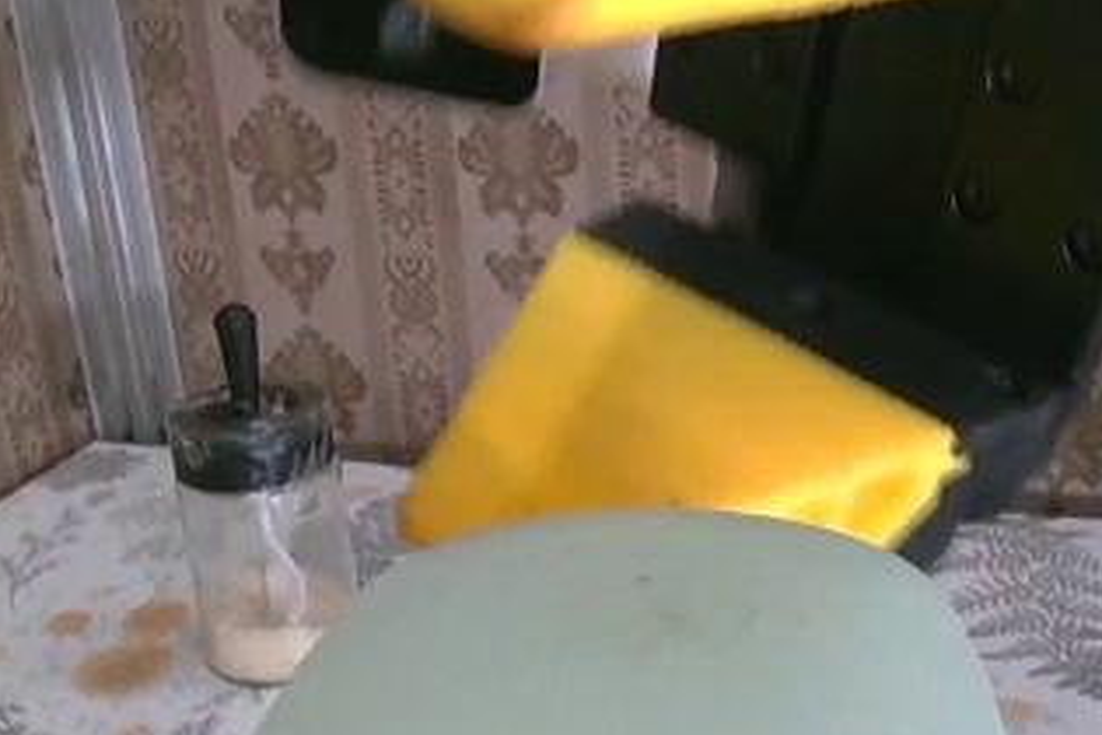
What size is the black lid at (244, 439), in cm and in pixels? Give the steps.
Actual span: about 6.1 cm
Endpoints: (169, 445), (333, 434)
Span in the image = sqrt((333 - 169)^2 + (445 - 434)^2) = 164 px
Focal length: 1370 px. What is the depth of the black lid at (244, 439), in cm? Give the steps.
Depth = focal length * actual span / span in the image = 1370 * 6.1 / 164 = 51.0 cm
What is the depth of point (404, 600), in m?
0.081
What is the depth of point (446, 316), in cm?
77.0
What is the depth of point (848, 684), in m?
0.073
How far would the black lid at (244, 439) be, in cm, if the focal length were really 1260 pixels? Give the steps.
Depth = focal length * actual span / span in the image = 1260 * 6.1 / 164 = 46.9 cm
